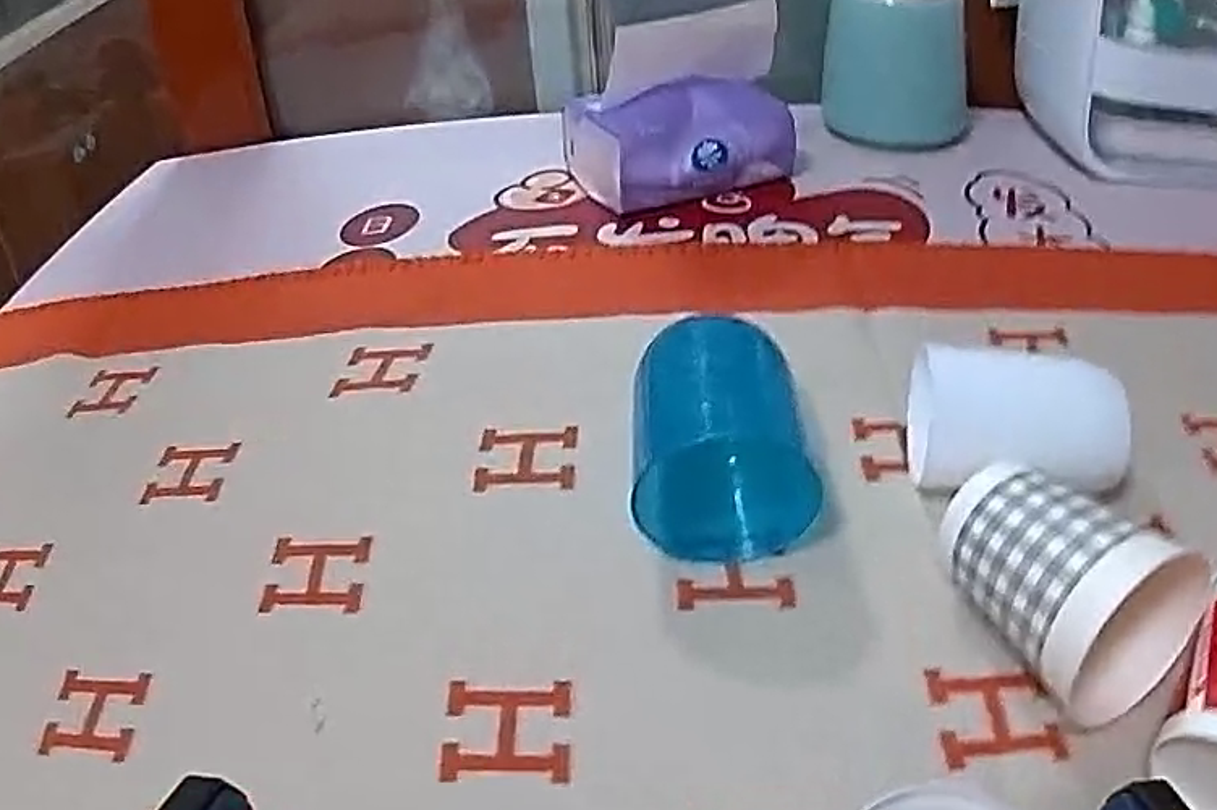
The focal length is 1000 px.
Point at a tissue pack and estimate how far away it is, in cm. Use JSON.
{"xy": [690, 138], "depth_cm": 61.7}
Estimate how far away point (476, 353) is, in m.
0.52
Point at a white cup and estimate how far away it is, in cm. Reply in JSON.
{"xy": [978, 408], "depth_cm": 38.3}
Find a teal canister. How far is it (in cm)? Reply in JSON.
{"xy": [897, 13], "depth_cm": 62.9}
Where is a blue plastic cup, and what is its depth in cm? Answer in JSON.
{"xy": [727, 487], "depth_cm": 39.4}
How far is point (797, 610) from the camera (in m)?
0.38
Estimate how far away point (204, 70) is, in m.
0.76
